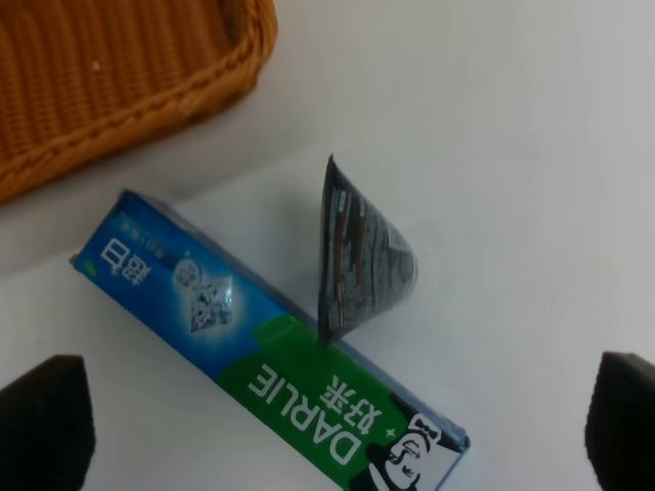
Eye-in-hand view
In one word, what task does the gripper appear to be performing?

Grasping

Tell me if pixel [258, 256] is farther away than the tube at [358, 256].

Yes.

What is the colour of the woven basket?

Orange-brown

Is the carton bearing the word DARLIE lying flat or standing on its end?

The carton is lying flat on the surface.

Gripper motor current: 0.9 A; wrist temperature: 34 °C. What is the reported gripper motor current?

0.9 A

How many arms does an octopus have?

An octopus has eight arms.

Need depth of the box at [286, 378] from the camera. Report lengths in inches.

12.9

